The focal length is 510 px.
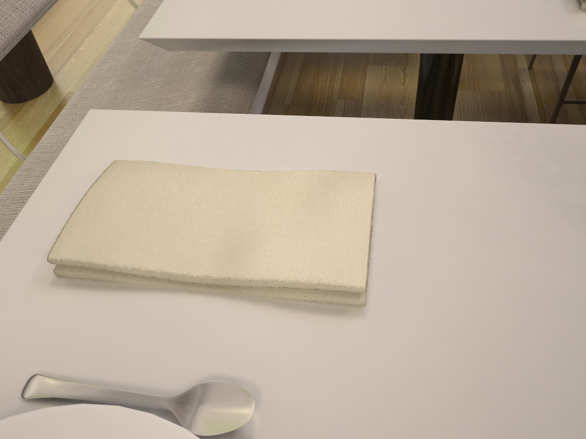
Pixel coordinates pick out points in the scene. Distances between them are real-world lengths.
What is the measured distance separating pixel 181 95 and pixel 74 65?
132cm

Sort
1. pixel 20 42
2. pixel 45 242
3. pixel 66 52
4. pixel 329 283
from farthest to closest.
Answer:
pixel 66 52 > pixel 20 42 > pixel 45 242 > pixel 329 283

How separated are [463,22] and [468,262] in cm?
39

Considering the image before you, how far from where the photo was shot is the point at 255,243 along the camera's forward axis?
43 cm

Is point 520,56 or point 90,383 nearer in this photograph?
point 90,383

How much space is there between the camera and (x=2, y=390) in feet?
1.26

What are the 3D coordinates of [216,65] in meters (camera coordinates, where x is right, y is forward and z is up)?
(-0.17, 1.11, 0.29)

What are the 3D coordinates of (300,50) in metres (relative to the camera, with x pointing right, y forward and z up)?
(0.01, 0.72, 0.21)

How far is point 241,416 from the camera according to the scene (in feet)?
1.12

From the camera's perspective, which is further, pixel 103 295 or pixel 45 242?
pixel 45 242

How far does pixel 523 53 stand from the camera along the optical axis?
2.20 ft

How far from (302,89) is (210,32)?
119 cm

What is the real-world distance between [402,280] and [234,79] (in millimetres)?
747

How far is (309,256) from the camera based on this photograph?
411mm

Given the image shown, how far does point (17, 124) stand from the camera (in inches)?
74.6

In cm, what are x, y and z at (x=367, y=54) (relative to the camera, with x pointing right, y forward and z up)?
(29, 199, 56)

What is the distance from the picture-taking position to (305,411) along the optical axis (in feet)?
1.15

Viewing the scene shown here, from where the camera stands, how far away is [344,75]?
6.28 feet

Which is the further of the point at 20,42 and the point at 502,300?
the point at 20,42

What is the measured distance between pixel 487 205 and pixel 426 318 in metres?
0.13

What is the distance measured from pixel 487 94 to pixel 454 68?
64 centimetres

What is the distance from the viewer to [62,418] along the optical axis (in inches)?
13.0

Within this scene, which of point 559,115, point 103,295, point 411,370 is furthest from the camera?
point 559,115
